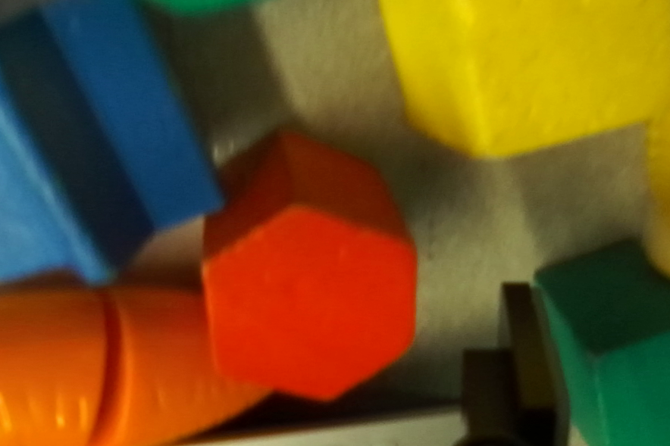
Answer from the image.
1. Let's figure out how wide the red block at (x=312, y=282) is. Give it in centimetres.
3.5
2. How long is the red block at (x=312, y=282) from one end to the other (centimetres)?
5.0
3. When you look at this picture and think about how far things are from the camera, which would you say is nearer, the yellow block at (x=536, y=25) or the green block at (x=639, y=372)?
yellow block
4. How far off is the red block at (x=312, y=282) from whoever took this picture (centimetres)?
13.6
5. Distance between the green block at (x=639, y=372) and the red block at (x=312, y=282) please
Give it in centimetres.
7.2
